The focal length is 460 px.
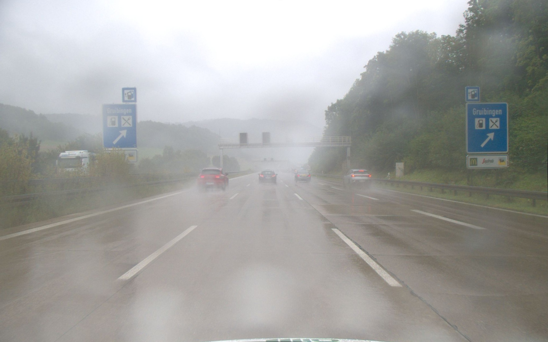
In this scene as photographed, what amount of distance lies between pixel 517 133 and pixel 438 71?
23.2 feet

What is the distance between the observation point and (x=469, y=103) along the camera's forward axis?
2675cm

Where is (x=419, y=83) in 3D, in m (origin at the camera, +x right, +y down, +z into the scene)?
(8.41, -4.82, 27.55)

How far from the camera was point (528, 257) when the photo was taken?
1022 inches

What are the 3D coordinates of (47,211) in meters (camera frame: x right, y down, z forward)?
(-7.01, 1.24, 13.97)

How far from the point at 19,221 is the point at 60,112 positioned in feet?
47.0

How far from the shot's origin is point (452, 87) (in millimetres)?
27134

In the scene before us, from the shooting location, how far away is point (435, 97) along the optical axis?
89.9 ft

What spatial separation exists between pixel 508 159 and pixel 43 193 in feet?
79.6

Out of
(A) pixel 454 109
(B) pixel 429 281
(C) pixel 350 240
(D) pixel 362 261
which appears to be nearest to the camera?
(B) pixel 429 281

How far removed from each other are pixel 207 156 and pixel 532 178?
18.6 meters

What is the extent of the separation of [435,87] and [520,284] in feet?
74.3

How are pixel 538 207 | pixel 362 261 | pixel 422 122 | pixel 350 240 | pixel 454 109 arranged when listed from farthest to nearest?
pixel 422 122
pixel 454 109
pixel 538 207
pixel 350 240
pixel 362 261

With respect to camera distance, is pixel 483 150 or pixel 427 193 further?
pixel 427 193

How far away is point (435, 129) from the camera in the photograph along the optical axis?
27.6m

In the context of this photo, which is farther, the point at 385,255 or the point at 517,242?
the point at 517,242

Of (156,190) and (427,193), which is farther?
(427,193)

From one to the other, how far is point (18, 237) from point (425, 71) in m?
23.4

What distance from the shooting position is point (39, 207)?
45.3 feet

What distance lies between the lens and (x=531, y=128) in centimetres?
2605

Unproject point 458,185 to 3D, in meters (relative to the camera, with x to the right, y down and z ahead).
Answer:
(10.18, 0.93, 26.09)

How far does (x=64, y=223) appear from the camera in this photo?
43.7 feet

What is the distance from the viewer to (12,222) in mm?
12303
